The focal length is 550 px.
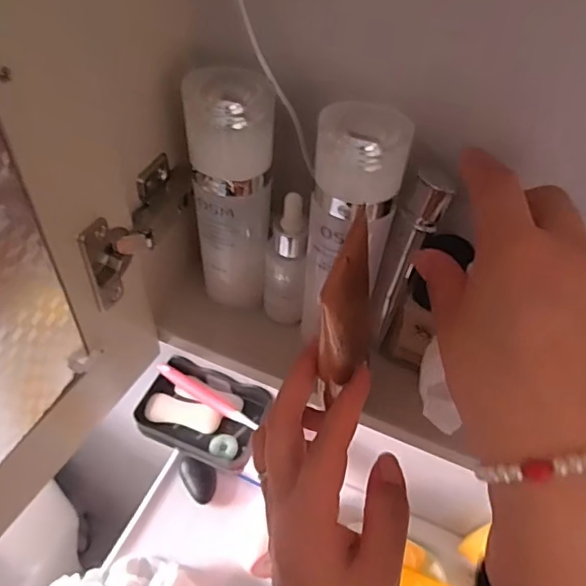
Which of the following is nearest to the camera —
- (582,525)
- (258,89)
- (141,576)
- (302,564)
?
(582,525)

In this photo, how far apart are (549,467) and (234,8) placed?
25.7 cm

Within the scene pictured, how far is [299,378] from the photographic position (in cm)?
30.3

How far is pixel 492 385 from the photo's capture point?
0.210 m

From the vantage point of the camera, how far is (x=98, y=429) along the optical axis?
143.5cm

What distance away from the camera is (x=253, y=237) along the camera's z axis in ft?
1.179

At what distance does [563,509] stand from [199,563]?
0.533 meters

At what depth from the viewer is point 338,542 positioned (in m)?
0.268

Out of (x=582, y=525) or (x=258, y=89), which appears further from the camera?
(x=258, y=89)

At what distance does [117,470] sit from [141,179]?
1281mm

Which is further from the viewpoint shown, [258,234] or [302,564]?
[258,234]

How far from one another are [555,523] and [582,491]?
0.048 ft

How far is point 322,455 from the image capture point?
0.280 metres

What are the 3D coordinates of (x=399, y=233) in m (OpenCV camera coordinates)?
(0.064, -0.036, 0.331)

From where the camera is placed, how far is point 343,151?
0.275 m

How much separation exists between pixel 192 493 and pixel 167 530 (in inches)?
1.94

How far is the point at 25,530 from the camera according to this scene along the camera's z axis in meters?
1.033

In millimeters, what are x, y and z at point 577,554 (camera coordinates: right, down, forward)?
(97, 89, 187)

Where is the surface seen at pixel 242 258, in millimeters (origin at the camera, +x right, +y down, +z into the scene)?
(-34, -23, 371)

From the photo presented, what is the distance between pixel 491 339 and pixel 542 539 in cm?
7.2

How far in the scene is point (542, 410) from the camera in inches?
7.71

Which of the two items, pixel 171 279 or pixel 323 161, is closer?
pixel 323 161

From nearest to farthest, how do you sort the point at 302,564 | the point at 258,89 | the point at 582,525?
the point at 582,525, the point at 302,564, the point at 258,89
